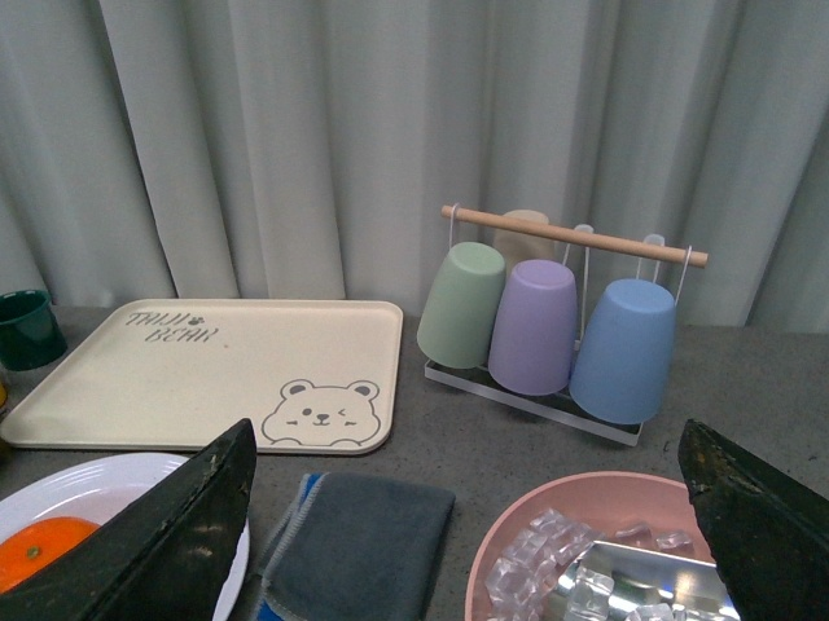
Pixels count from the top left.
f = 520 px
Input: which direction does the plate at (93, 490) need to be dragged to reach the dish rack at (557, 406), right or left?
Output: right
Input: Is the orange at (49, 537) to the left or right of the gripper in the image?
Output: left
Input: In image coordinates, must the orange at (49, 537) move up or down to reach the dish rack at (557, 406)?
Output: up
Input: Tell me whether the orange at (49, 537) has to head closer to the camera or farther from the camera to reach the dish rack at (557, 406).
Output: farther
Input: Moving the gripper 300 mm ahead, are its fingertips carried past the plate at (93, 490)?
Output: yes
